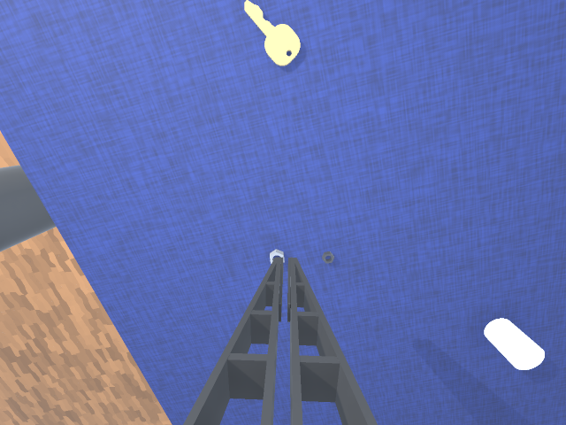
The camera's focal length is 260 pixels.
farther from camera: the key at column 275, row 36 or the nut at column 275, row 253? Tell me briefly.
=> My answer is the nut.
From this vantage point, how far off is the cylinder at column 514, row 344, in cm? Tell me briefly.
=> Its depth is about 24.3 centimeters.
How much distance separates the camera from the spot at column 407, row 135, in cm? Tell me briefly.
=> 21.1 centimeters from the camera.
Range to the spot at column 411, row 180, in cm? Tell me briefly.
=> The depth is 22.2 centimeters.
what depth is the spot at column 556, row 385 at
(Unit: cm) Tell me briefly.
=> Looks like 30.0 centimeters.
